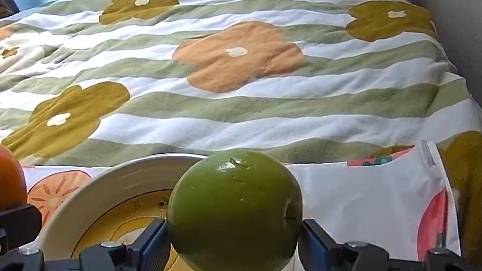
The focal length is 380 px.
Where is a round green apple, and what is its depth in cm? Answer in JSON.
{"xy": [235, 216], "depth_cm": 11.9}
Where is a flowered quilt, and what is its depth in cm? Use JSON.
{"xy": [175, 78], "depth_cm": 79.1}
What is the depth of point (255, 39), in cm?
87.4
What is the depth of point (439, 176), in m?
0.281
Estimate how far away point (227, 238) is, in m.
0.119
